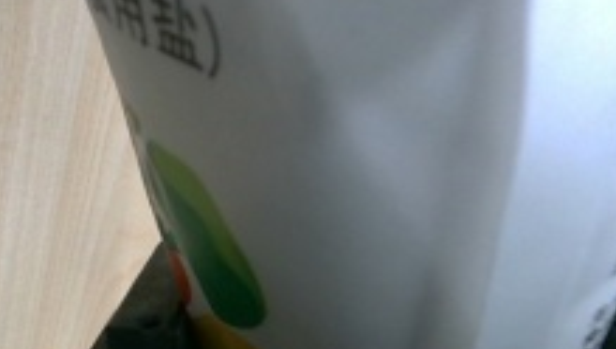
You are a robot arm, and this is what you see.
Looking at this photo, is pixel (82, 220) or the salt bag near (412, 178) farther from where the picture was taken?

Pixel (82, 220)

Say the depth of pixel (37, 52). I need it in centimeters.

Around 19.0 cm

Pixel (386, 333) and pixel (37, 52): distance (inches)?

Around 6.6 in

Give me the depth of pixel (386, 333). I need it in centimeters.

Around 6.0 cm

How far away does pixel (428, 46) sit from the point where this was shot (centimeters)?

Around 4.5 cm

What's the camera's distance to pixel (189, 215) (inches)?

Around 2.5 in

